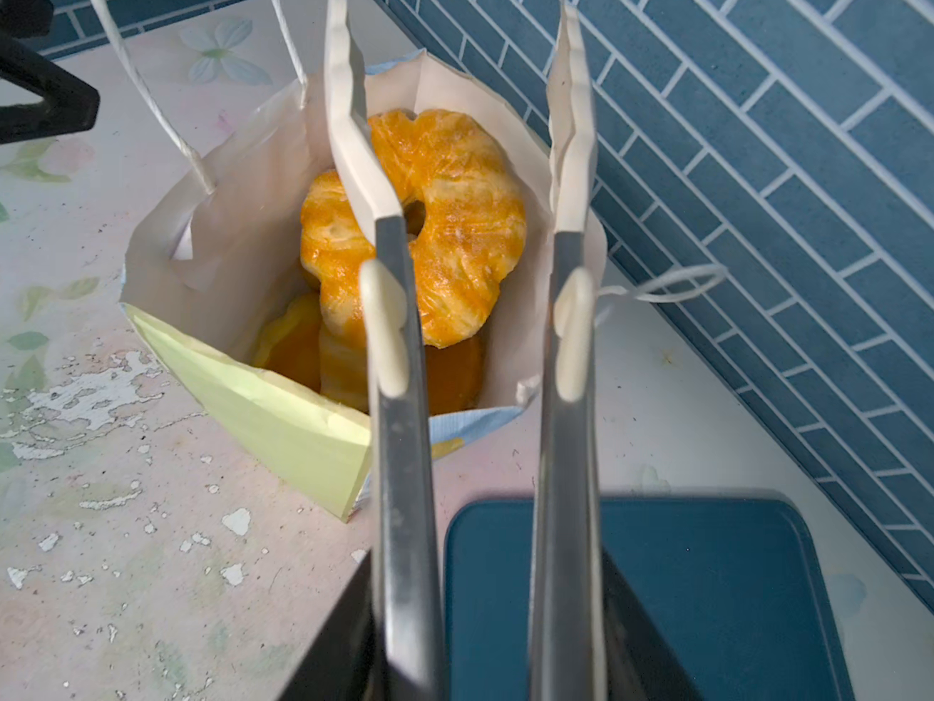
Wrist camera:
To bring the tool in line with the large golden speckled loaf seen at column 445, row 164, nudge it left.
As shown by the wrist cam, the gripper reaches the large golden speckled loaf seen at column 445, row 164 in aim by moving up.
